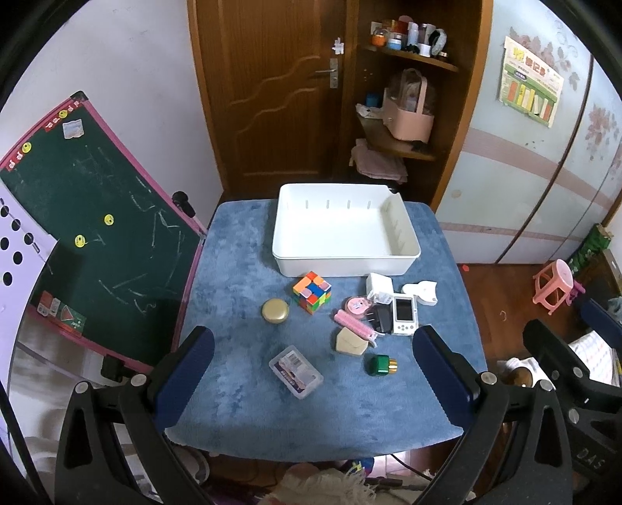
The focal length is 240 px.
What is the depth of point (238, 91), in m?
1.05
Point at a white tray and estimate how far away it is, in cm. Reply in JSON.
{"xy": [333, 230], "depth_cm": 58.4}
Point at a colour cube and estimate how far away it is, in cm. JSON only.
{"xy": [311, 290], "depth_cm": 43.7}
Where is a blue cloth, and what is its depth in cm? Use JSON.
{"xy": [240, 411], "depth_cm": 34.7}
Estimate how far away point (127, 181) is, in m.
0.46
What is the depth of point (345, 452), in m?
0.30
